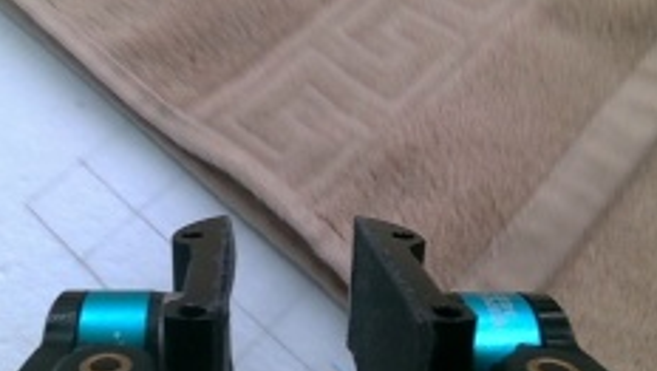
closer one (the surface at (488, 332), the surface at (590, 247)): the surface at (488, 332)
closer: the surface at (460, 1) or the surface at (378, 259): the surface at (378, 259)
the surface at (482, 66) to the surface at (584, 250) depth separation: 3.2 centimeters
the surface at (131, 171) camera distance: 16.7 centimeters
Euclidean distance the surface at (131, 171) to the surface at (584, 250): 12.5 centimeters
